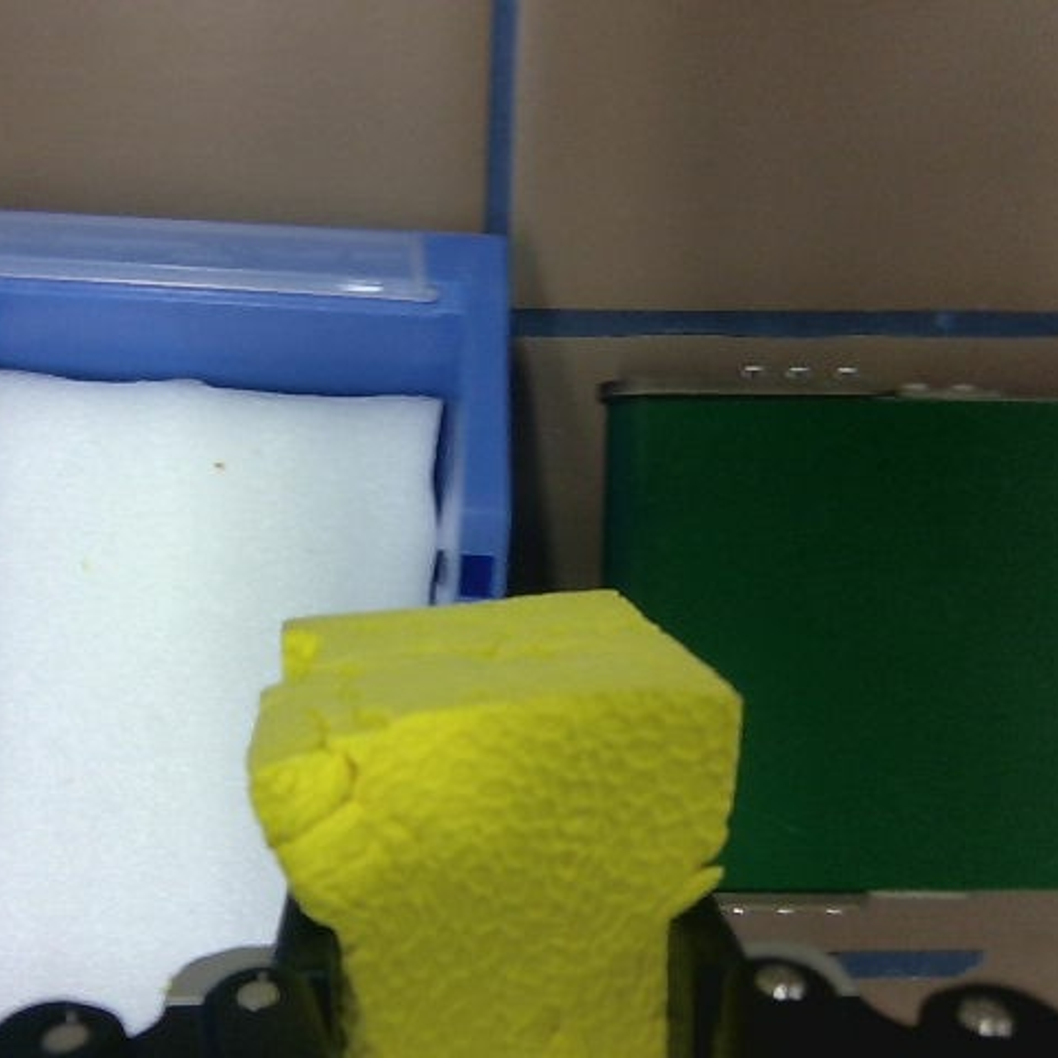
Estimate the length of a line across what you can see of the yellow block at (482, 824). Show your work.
True size: about 5.9 cm
Endpoints: (263, 824), (726, 824)
Apparent size = 726 - 263 = 463 px
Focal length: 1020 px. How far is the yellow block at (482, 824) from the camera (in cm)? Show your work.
Distance from the camera = focal length * true size / apparent size = 1020 * 5.9 / 463 = 13.0 cm
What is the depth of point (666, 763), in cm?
12.7
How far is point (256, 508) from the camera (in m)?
0.349
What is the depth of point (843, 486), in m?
0.314
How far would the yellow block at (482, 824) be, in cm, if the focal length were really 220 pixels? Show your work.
Distance from the camera = focal length * true size / apparent size = 220 * 5.9 / 463 = 2.8 cm
